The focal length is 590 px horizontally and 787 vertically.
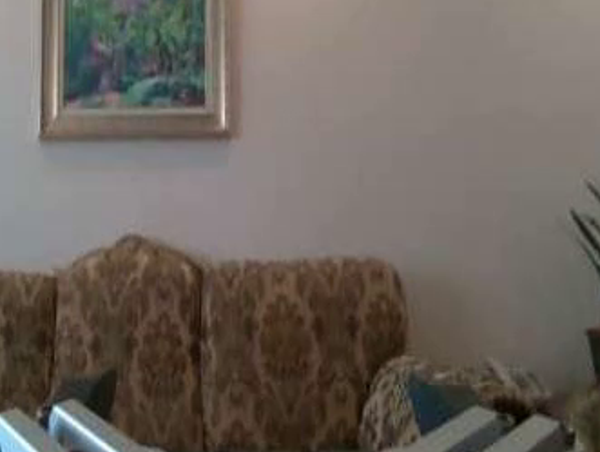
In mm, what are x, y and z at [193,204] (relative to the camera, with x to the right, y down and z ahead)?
(-447, -69, 2408)

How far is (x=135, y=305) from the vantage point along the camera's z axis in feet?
6.72

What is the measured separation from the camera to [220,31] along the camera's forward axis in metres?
2.45

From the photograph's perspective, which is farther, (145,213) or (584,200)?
(584,200)

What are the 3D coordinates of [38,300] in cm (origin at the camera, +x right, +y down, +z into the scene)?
(-92.7, 19.9, 200.1)

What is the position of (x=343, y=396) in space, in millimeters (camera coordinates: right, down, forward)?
(141, 437, 2082)

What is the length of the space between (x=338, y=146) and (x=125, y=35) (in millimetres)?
962

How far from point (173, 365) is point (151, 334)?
0.11 metres

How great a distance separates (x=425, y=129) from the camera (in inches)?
102.98

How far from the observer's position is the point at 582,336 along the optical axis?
2.68 metres

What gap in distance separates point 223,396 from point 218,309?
231mm

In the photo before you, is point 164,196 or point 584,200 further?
point 584,200

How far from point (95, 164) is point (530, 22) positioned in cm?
195.9

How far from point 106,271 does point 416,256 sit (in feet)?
4.20

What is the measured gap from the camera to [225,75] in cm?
245.0

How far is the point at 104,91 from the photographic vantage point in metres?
2.36

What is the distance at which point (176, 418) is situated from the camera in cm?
197.6

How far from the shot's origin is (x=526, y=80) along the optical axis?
106.96 inches

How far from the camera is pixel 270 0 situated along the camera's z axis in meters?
2.52

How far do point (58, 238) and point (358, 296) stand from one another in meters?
1.19
